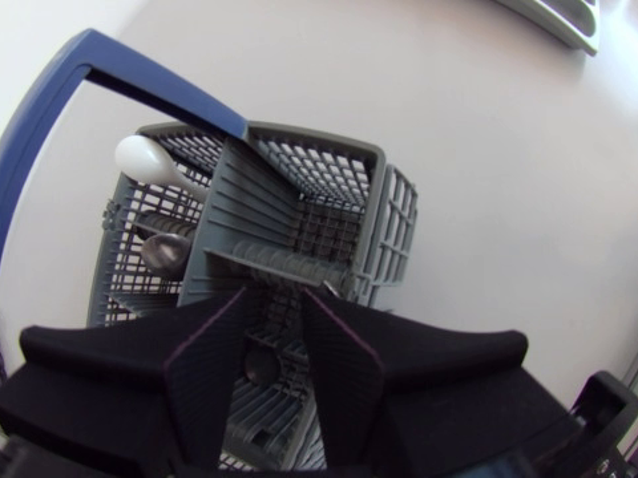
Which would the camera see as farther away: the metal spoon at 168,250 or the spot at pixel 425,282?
The spot at pixel 425,282
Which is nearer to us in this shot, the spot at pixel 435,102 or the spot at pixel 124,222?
The spot at pixel 124,222
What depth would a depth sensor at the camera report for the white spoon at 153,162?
Approximately 15.0 centimeters
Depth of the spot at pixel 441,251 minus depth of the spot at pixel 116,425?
Approximately 18.3 centimeters
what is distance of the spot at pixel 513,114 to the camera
Approximately 20.4 centimeters
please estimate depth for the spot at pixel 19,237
Approximately 40.4 centimeters
